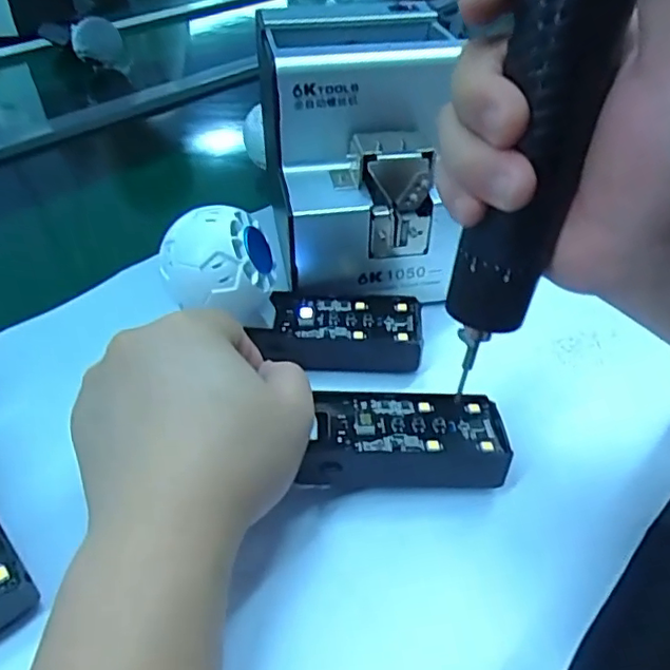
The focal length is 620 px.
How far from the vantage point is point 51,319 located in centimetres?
41.0

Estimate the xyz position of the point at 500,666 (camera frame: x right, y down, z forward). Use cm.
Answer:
(6.5, 13.1, 24.4)

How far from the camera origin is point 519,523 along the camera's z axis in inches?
11.70

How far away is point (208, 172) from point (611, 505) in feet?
2.681

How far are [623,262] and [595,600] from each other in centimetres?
15.2

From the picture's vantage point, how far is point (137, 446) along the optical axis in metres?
0.226

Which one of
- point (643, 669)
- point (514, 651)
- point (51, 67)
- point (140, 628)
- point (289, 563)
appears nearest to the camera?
point (140, 628)

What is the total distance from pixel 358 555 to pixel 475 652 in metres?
0.062

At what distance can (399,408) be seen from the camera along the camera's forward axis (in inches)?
12.23

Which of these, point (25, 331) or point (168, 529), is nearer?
point (168, 529)

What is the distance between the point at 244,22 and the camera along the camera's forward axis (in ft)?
4.024

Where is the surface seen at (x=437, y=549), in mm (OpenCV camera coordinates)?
(47, 98, 284)

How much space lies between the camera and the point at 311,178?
1.256 feet

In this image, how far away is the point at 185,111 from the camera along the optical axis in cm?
80.0

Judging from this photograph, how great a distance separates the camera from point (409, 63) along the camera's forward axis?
1.178 ft

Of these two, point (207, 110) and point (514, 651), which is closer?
point (514, 651)

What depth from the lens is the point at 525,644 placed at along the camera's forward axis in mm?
253

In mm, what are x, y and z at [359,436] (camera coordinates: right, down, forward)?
(12, 48, 293)

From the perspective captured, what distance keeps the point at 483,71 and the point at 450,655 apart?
22.0cm

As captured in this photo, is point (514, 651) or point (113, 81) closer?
point (514, 651)

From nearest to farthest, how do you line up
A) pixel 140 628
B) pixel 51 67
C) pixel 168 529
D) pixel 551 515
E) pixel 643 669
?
pixel 140 628 → pixel 168 529 → pixel 551 515 → pixel 643 669 → pixel 51 67

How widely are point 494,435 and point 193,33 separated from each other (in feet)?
3.858

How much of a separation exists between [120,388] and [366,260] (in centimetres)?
18.1
